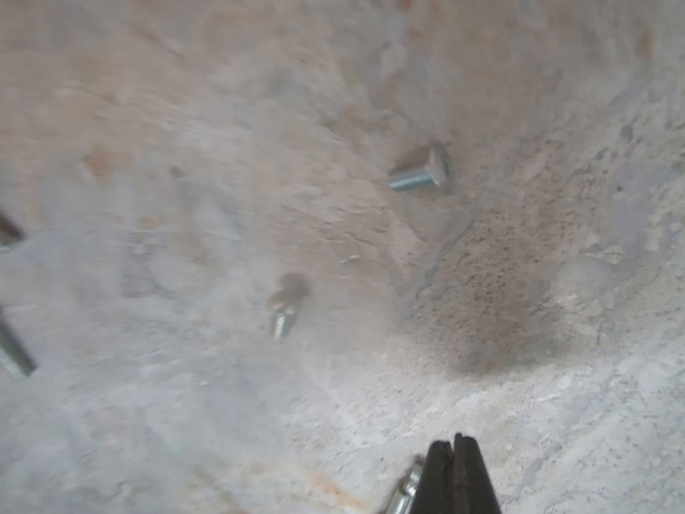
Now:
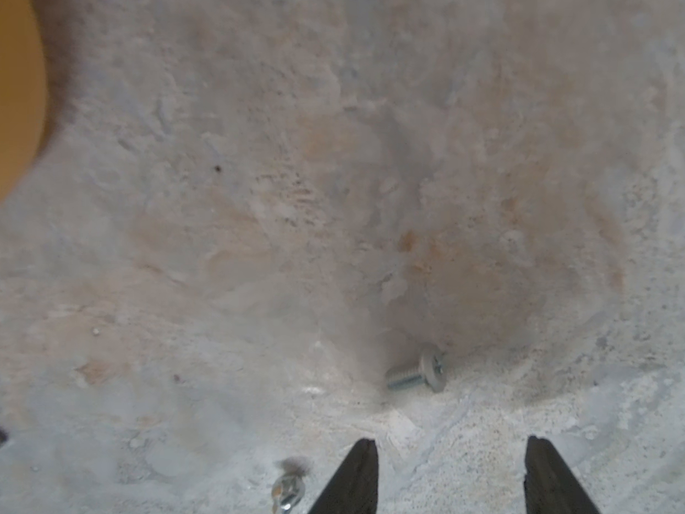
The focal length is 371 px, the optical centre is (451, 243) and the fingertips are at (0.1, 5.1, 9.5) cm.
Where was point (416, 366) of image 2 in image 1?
[424, 163]
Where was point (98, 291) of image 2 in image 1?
[99, 65]
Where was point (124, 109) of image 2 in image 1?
out of view
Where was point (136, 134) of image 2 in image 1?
out of view
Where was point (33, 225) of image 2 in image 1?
out of view
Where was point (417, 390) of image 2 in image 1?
[419, 192]
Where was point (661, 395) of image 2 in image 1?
out of view
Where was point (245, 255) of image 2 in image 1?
[239, 18]
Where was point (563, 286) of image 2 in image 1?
[582, 55]
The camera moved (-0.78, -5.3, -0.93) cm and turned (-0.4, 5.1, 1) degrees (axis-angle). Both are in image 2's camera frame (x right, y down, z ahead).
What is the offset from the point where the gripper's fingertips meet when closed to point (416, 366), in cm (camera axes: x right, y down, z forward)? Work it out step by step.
Match in image 1: (424, 163)
Lens distortion: small
Corrected for the turn = (424, 163) rotated by (0.4, -5.1, -1) degrees = (389, 160)
Disparity in y = 160 - 366 = -206 px
Pixels from centre = 160 - 243 = -83 px
Depth = (focal length * move down - pixels from centre * move ahead) / disparity = (371 * (-5.3) - (-83) * (-0.93)) / (-206) = (-1966.3 - 77.19) / (-206) = -2043.49 / (-206) = 9.9 cm
Right of the camera ~ -0.9 cm
Down from the camera ~ 3.1 cm
From the fingertips = (right, down, depth) - fingertips = (-0.9, 3.1, 9.9) - (0.1, 5.1, 9.5) = (-1.0, -2.0, 0.4) cm
Between the fingers? maybe
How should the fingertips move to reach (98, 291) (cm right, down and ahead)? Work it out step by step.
Match in image 1: (99, 65)
Lens distortion: small
Corrected for the turn = (99, 65) rotated by (0.4, -5.1, -1) degrees = (25, 51)
Disparity in y = 51 - 291 = -240 px
Pixels from centre = 51 - 243 = -192 px
Depth = (focal length * move down - pixels from centre * move ahead) / disparity = (371 * (-5.3) - (-192) * (-0.93)) / (-240) = (-1966.3 - 178.56) / (-240) = -2144.86 / (-240) = 8.9 cm
Right of the camera = (x - centre x) * depth / focal length = (98 - 451) * 8.9 / 371 = -8.5 cm
Down from the camera = (y - centre y) * depth / focal length = (291 - 243) * 8.9 / 371 = 1.2 cm
From the fingertips = (right, down, depth) - fingertips = (-8.5, 1.2, 8.9) - (0.1, 5.1, 9.5) = (-8.6, -3.9, -0.6) cm
Between the fingers? no
